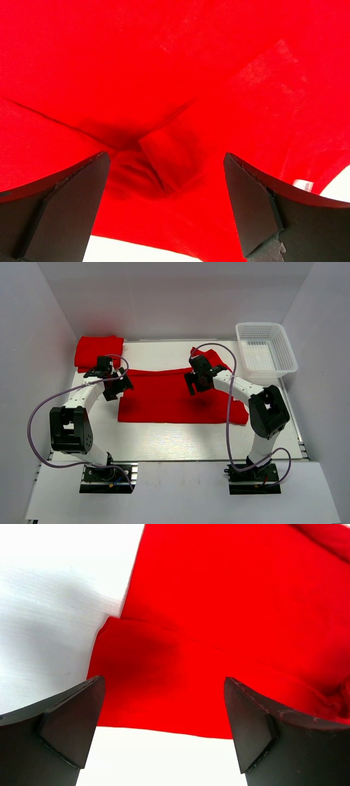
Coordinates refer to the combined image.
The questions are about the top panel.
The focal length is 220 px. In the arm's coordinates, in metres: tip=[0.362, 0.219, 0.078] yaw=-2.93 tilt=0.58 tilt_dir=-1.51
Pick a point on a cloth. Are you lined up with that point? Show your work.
Cloth: at (159, 164)
Spot straight below the gripper: (162, 133)
Offset right in the image ~ -0.005 m
Offset up in the image ~ -0.027 m
Image right, in the arm's axes = (cos(yaw), sin(yaw)) = (cos(-2.93), sin(-2.93)) = (-0.978, -0.210)
Image up, in the arm's axes = (-sin(yaw), cos(yaw)) = (0.210, -0.978)
Move = offset right * image right + offset up * image up = -0.005 * (-0.978, -0.210) + (-0.027) * (0.210, -0.978) = (-0.001, 0.027) m
Target = tip + move = (0.362, 0.219) + (-0.001, 0.027) = (0.361, 0.246) m
Length of the move = sqrt((-0.001)**2 + 0.027**2) = 0.027 m
Lined up (within 0.02 m)? 0.027 >= 0.02, so no
